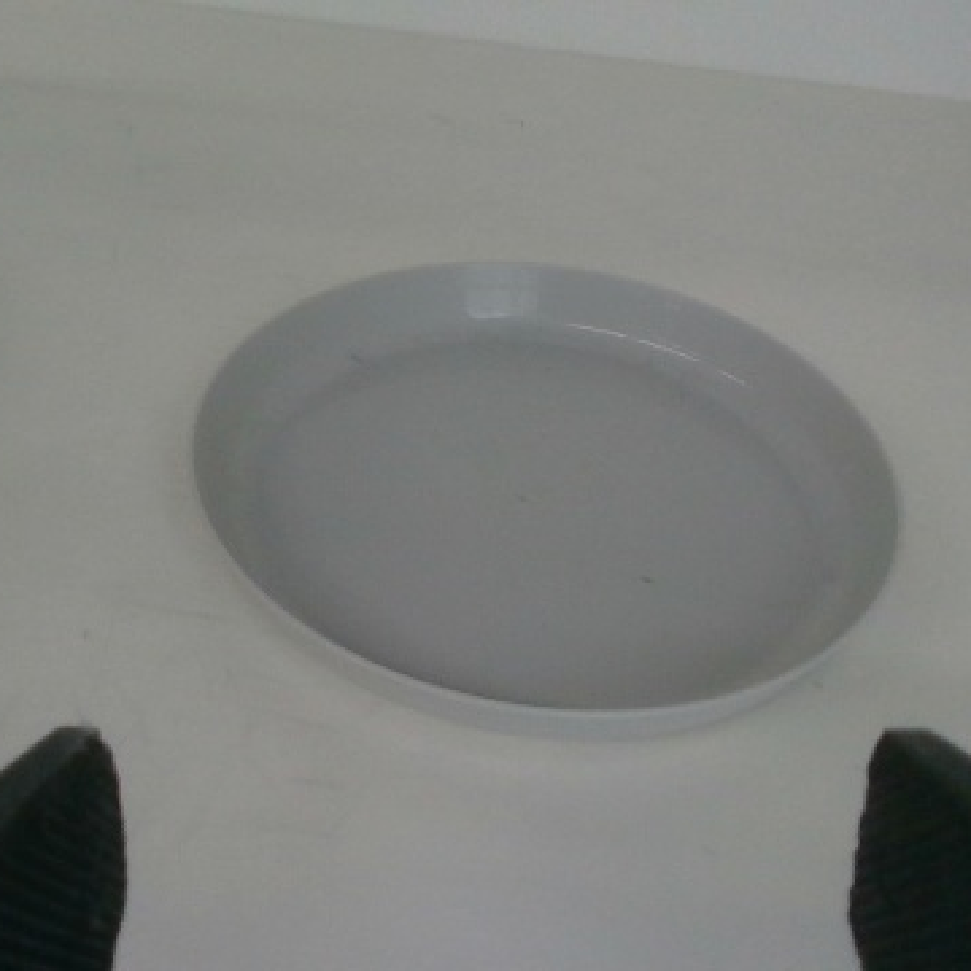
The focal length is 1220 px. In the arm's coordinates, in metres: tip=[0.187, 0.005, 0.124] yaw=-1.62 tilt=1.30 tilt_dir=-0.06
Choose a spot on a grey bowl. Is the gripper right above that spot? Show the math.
Grey bowl: at (546, 500)
Going straight down, the gripper lands: below the image
Error right in the image ≈ 0.028 m
Error up in the image ≈ 0.187 m
Image right, in the arm's axes = (cos(yaw), sin(yaw)) = (cos(-1.62), sin(-1.62)) = (-0.049, -0.999)
Image up, in the arm's axes = (-sin(yaw), cos(yaw)) = (0.999, -0.049)
Move = error right · image right + error up · image up = 0.028 · (-0.049, -0.999) + 0.187 · (0.999, -0.049) = (0.185, -0.037) m
Target = tip + move = (0.187, 0.005) + (0.185, -0.037) = (0.372, -0.032) m
Length of the move = √(0.185² + (-0.037)²) = 0.189 m
Lined up (within 0.02 m)? 0.189 ≥ 0.02, so no
